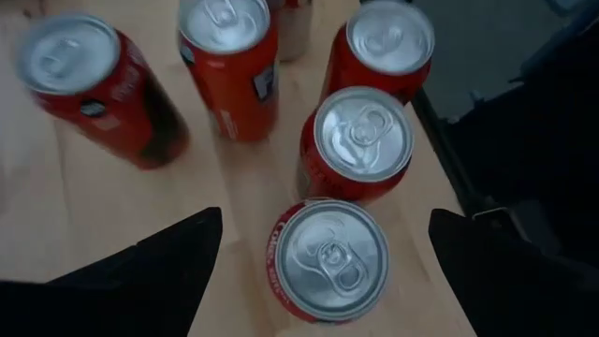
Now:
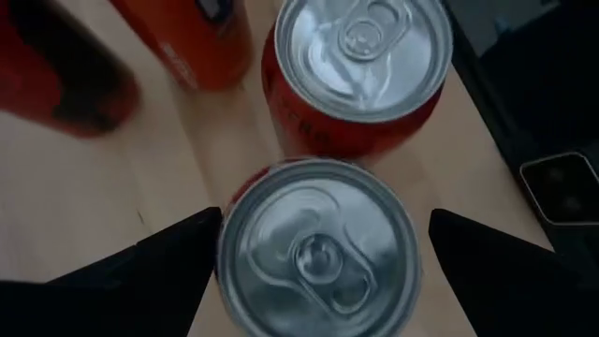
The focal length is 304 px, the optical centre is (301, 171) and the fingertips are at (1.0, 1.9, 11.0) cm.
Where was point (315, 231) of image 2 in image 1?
[331, 241]
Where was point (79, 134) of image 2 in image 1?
[144, 166]
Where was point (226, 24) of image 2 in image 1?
[268, 101]
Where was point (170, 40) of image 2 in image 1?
[229, 110]
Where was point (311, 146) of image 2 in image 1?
[327, 191]
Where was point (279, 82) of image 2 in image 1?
[313, 153]
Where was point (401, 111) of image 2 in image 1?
[384, 176]
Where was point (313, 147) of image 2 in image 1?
[329, 192]
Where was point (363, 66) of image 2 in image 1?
[363, 149]
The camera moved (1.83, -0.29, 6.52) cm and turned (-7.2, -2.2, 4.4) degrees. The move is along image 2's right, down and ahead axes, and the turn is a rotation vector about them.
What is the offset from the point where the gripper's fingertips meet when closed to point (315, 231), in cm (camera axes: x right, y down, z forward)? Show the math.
In image 1: (331, 241)
Lens distortion: small
Without the rotation = (331, 241) rotated by (7.2, 2.2, -4.4) degrees = (346, 199)
Shift in y = 199 − 231 = -32 px
Pixels from centre = 199 − 171 = 28 px
Depth = (focal length × move down − pixels from centre × move ahead) / shift = (304 × (-0.29) − 28 × 6.52) / (-32) = (-88.16 − 182.56) / (-32) = -270.72 / (-32) = 8.5 cm
Right of the camera = (x − centre x) × depth / focal length = (315 − 301) × 8.5 / 304 = 0.4 cm
Down from the camera = (y − centre y) × depth / focal length = (231 − 171) × 8.5 / 304 = 1.7 cm
From the fingertips = (right, down, depth) − fingertips = (0.4, 1.7, 8.5) − (1.0, 1.9, 11.0) = (-0.6, -0.2, -2.5) cm
Between the fingers? maybe
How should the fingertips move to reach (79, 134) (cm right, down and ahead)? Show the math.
In image 1: (144, 166)
Lens distortion: small
Without the rotation = (144, 166) rotated by (7.2, 2.2, -4.4) degrees = (156, 140)
Shift in x = 156 − 79 = 77 px
Pixels from centre = 156 − 301 = -145 px
Depth = (focal length × move right − pixels from centre × move ahead) / shift = (304 × 1.83 − (-145) × 6.52) / 77 = (556.32 − (-945.4)) / 77 = 1501.72 / 77 = 19.5 cm
Right of the camera ≈ -14.5 cm
Down from the camera ≈ -2.4 cm
From the fingertips = (right, down, depth) − fingertips = (-14.5, -2.4, 19.5) − (1.0, 1.9, 11.0) = (-15.5, -4.3, 8.5) cm
Between the fingers? no
